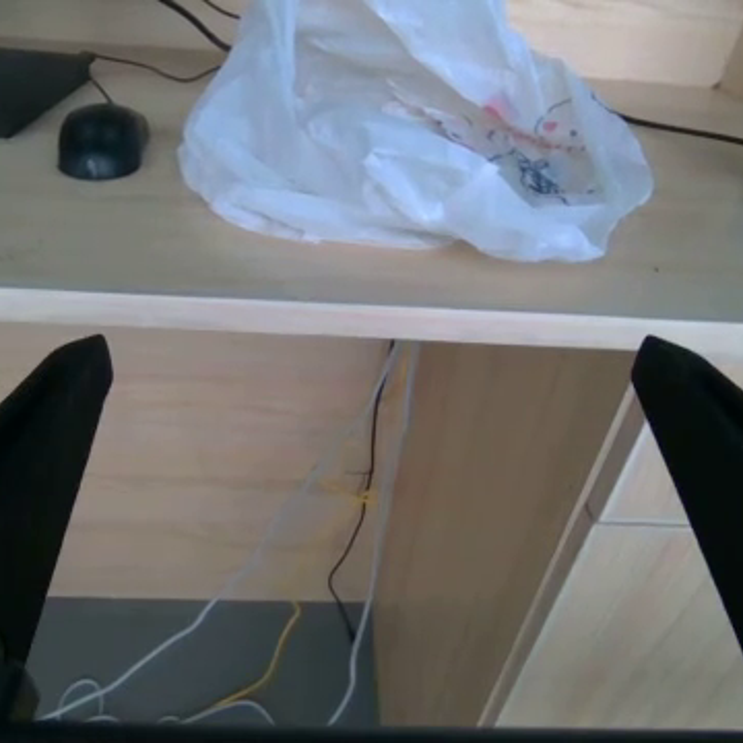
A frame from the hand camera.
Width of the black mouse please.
about 53 millimeters
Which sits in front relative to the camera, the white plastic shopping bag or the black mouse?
the white plastic shopping bag
